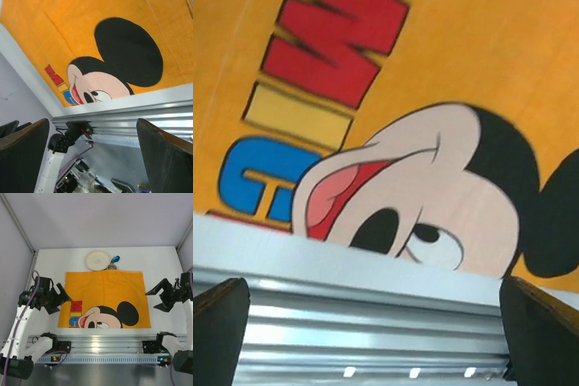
- Distance of the placemat at (476, 60) from the gripper fingertips, in cm? Round it.
- 23 cm.
- How much further along its pointing direction must the tool tip go to reach the level of the rail at (375, 330), in cm? Round it.
- 12 cm.
